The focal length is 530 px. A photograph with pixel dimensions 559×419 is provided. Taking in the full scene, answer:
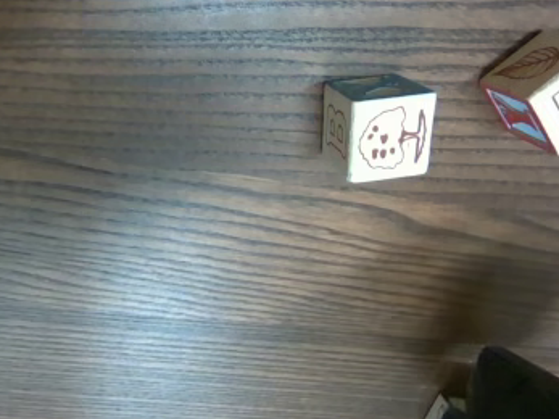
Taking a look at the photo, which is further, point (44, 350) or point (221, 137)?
point (44, 350)

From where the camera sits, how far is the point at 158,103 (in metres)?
0.191

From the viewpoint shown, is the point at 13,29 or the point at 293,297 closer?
the point at 13,29

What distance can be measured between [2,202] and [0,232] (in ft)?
0.046

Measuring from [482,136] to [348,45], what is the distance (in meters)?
0.074

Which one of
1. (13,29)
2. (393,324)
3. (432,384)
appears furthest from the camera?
(432,384)

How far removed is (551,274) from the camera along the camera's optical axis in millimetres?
284

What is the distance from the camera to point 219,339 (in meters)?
0.250

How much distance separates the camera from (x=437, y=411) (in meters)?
0.304

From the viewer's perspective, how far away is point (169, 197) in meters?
0.210

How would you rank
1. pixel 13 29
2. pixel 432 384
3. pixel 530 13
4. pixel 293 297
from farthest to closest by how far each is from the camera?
pixel 432 384 → pixel 293 297 → pixel 530 13 → pixel 13 29

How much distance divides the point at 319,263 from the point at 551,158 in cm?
11.1

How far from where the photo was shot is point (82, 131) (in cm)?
18.8

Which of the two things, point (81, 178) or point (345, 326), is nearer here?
point (81, 178)

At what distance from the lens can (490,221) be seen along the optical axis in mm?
259

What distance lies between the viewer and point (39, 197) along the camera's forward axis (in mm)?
194

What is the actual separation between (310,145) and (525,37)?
9.3cm

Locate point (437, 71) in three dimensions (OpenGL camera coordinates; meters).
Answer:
(0.061, 0.054, -0.217)

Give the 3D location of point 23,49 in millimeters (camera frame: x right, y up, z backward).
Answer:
(-89, 56, -169)

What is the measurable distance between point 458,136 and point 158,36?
13.1 cm

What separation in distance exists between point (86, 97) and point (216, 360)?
14.1 cm

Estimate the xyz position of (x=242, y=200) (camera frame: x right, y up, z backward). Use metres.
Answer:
(-0.016, 0.004, -0.219)

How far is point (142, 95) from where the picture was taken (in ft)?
0.617
